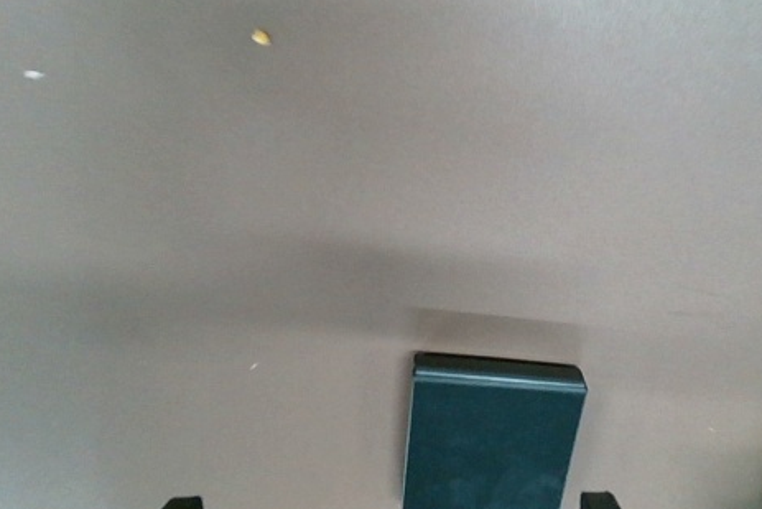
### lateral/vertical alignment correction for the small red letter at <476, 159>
This image doesn't seem to have a small red letter in it.

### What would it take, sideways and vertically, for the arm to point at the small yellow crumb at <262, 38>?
left: 48 millimetres, up: 133 millimetres

